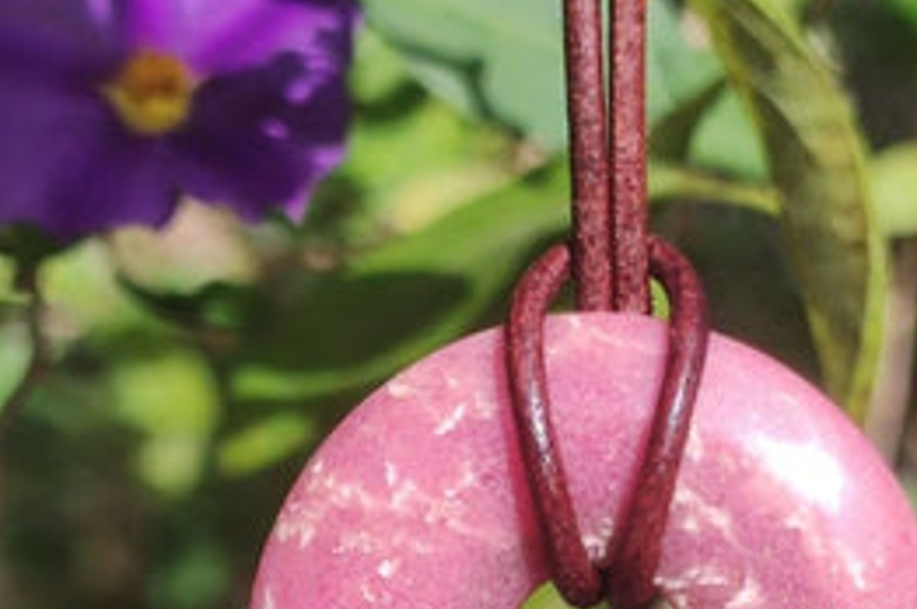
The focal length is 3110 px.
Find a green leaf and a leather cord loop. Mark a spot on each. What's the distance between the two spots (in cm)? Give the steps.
Green leaf: pixel (799, 159), depth ≈ 20.2 cm
Leather cord loop: pixel (659, 449), depth ≈ 17.8 cm
Difference in the image plane ≈ 2.2 cm
Depth difference = 20.2 - 17.8 = 2.4 cm
Total distance = √(difference in the image plane² + depth difference²) = √(2.2² + 2.4²) = 3.3 cm
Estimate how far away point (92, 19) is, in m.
0.24
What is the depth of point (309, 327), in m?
0.24
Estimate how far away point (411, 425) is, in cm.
18.2
